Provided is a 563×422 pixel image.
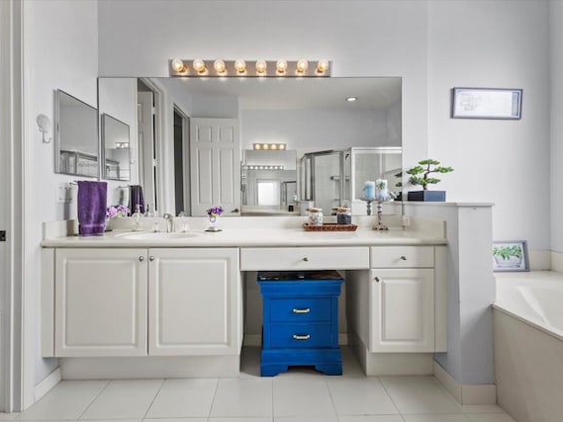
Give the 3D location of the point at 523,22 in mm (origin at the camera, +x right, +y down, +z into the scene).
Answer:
(1734, -1354, 2589)

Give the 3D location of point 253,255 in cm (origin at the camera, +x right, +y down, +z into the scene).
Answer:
(-15, 24, 191)

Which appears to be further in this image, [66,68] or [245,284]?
[245,284]

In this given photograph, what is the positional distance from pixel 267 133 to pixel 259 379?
1567 mm

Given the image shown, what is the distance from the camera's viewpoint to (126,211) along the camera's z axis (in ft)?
7.92

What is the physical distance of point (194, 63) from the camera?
2.39m

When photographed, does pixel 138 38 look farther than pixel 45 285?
Yes

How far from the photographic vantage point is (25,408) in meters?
1.70

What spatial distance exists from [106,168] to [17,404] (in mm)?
1435

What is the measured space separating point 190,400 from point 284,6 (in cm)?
253

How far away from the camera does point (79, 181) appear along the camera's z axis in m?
2.04

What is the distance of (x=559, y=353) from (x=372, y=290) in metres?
0.80

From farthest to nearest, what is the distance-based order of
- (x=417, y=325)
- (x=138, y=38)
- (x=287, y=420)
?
(x=138, y=38) > (x=417, y=325) > (x=287, y=420)

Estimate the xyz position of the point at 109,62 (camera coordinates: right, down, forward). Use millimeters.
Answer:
(-1190, -1025, 2418)

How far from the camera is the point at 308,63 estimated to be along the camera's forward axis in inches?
96.5

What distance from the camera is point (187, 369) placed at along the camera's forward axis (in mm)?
2019

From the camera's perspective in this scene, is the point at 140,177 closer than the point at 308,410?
No

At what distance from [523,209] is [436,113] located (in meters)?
0.94

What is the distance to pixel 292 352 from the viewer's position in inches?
82.4

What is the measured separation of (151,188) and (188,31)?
1117mm

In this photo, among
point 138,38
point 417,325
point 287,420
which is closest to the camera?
point 287,420

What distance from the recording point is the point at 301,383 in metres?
1.98

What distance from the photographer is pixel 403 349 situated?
6.38ft
